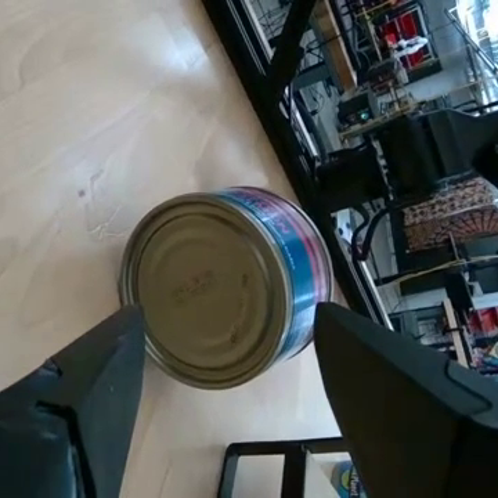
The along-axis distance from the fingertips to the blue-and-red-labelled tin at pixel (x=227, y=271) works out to 0.054 m.
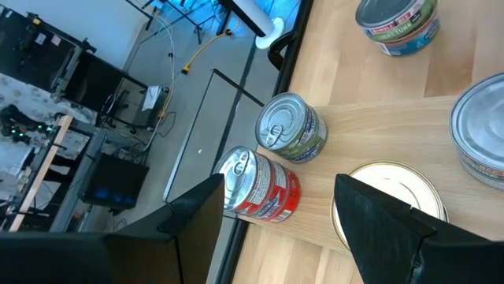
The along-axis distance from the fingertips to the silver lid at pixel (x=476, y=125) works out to 0.100 m.
